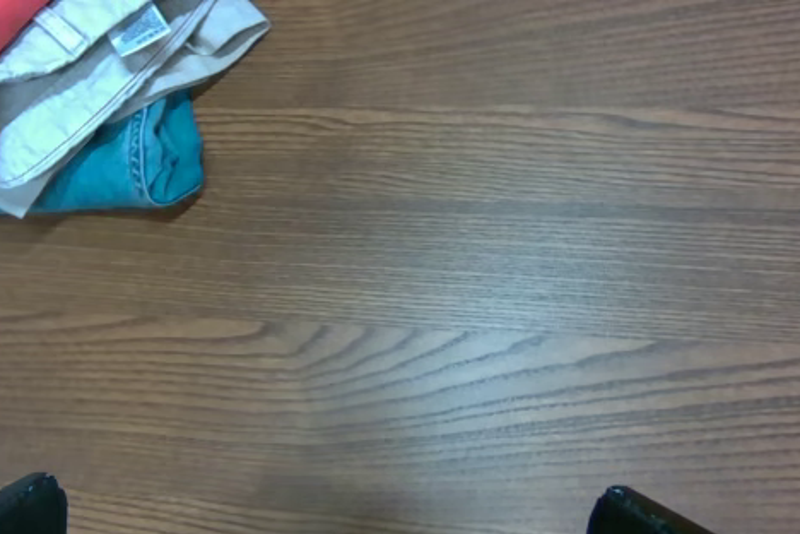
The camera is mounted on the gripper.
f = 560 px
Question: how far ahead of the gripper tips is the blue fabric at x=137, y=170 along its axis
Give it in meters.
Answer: 0.301 m

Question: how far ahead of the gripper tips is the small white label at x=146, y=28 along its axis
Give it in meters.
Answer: 0.323 m

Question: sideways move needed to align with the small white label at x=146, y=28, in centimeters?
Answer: left 11.8 cm

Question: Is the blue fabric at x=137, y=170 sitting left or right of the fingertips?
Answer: left

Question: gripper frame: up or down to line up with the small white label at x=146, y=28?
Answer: up

